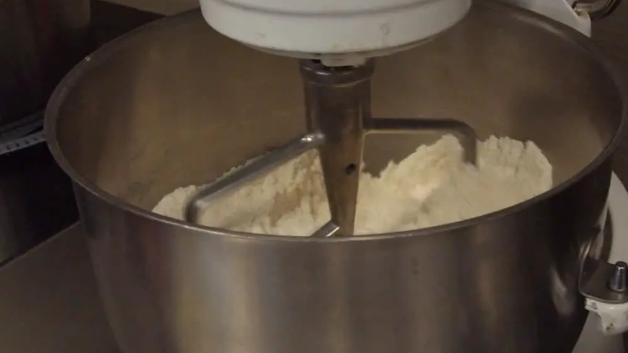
Input: How far off is the flour from whoever took this picture, in cm?
Output: 110.2
Input: Distance of the metal shaft from camera < 46 centimetres? True or false?
Output: false
Input: closer one? the spot at pixel [292, 265] / the spot at pixel [66, 212]
Output: spot at pixel [292, 265]
Input: Camera distance of the spot at pixel [220, 284], in cm?
Output: 75.2
Input: In this picture, how far from the camera is the spot at pixel [555, 309], in cm?
Output: 81.7
Input: How much is the distance from the spot at pixel [555, 309] to the metal shaft @ [338, 131], in cm?
Output: 18.9
